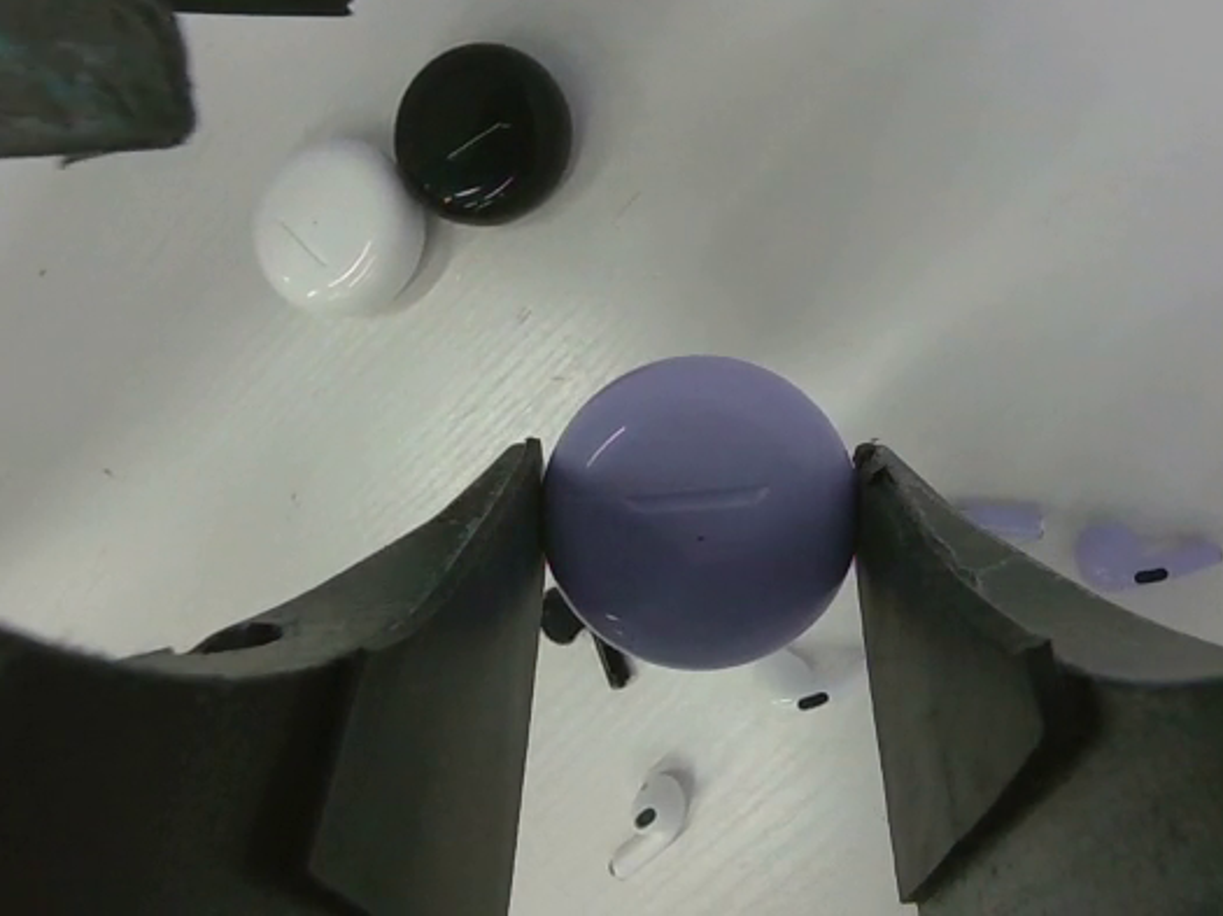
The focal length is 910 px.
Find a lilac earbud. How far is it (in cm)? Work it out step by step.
Position in the image: (1119, 555)
Edge pixels: (1077, 557), (1221, 557)
Span in the image = 1221 - 1077 = 144 px
Physical span ≈ 3.3 cm
Depth = focal length * physical span / span in the image = 910 * 3.3 / 144 = 20.9 cm
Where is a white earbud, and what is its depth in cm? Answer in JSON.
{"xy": [658, 812], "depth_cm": 23.3}
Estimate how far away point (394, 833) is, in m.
0.068
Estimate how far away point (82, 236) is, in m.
0.286
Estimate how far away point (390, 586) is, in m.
0.088
